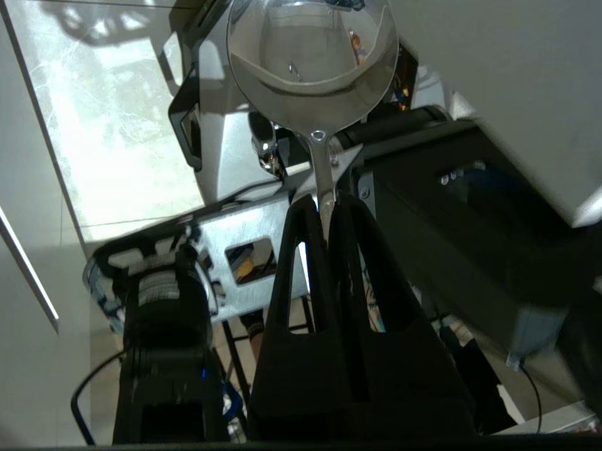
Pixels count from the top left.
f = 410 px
Measured from the camera, is the spot at (435, 121) farther than the spot at (535, 238)? True or false? Answer: true
The spot at (79, 88) farther than the spot at (179, 123) by? Answer: Roughly 13.7 centimeters farther from the camera.
what is distance of the spot at (256, 283) to the camera Answer: The camera is 49.0 centimeters from the spot at (256, 283).
How do the spot at (230, 217) and the spot at (234, 302) compare, which is closer to the camera? Answer: The spot at (230, 217) is closer.
How far is the spot at (230, 217) away from the spot at (79, 88)? Answer: Roughly 63.9 centimeters in a straight line.
Judging from the image, how far is the spot at (256, 283) from the spot at (535, 238)? Answer: Around 29.7 centimeters.
